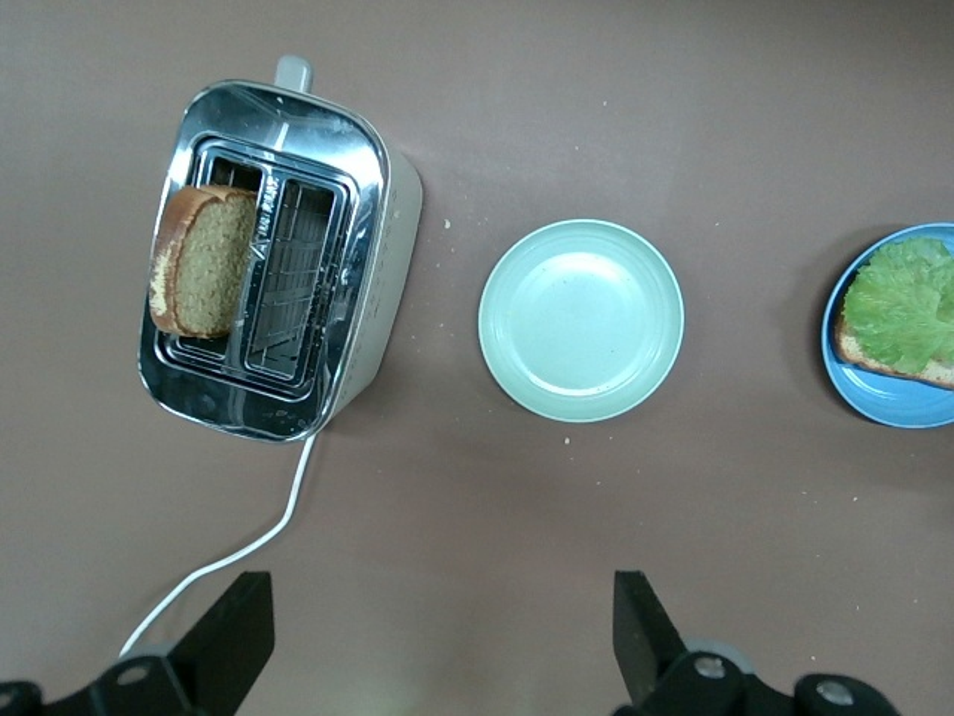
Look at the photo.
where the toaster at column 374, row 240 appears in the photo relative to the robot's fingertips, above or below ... Above.
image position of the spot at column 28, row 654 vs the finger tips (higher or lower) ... Lower.
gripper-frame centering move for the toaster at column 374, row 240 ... 65 mm left, then 127 mm up.
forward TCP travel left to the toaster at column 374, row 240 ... 251 mm.
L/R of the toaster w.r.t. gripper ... Left.
